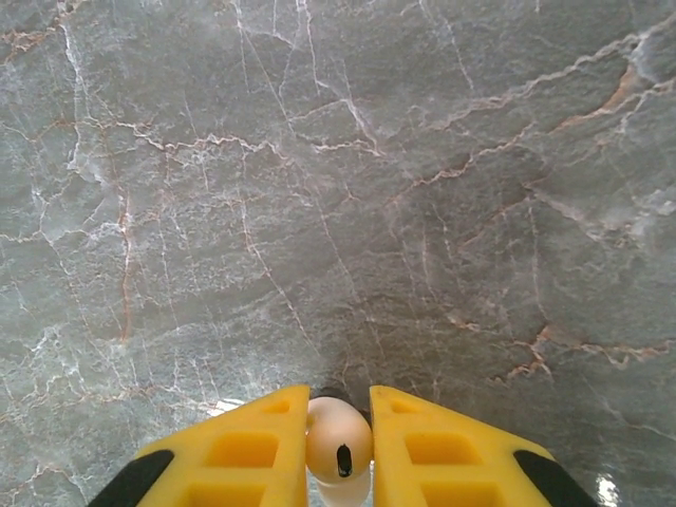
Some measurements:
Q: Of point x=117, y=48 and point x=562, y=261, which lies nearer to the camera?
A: Point x=562, y=261 sits closer.
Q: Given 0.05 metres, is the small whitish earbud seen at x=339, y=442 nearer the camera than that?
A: no
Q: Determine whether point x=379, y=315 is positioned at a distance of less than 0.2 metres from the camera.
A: yes
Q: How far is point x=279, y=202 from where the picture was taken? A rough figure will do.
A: 0.10 metres.
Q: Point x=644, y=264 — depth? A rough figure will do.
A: Its depth is about 0.08 metres.
